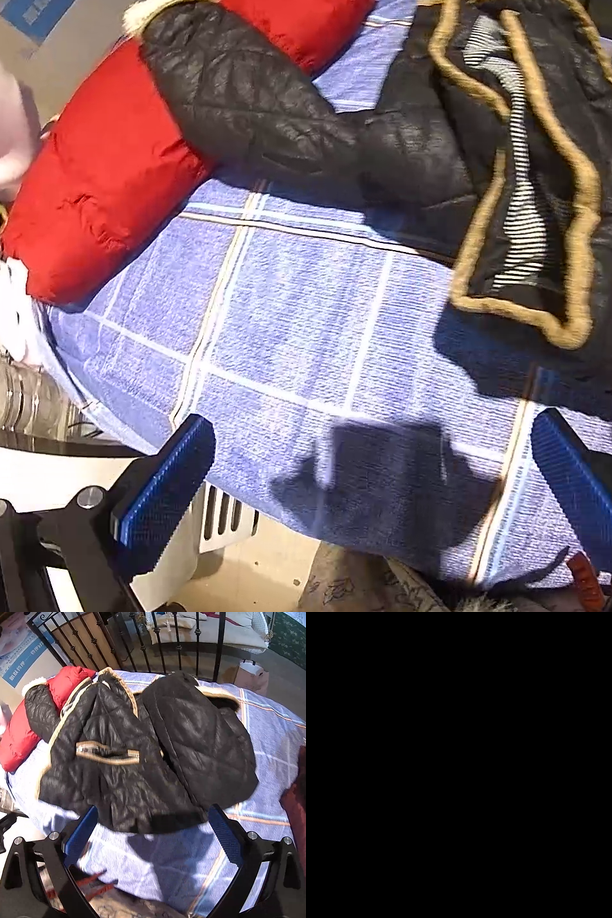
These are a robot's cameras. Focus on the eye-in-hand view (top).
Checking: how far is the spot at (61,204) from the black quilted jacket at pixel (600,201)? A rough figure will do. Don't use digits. Four hundred ninety-nine millimetres
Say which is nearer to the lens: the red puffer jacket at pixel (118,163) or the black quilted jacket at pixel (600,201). The black quilted jacket
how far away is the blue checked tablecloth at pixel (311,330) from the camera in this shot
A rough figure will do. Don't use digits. Three hundred fifty-five millimetres
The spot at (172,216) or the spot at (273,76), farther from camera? The spot at (172,216)
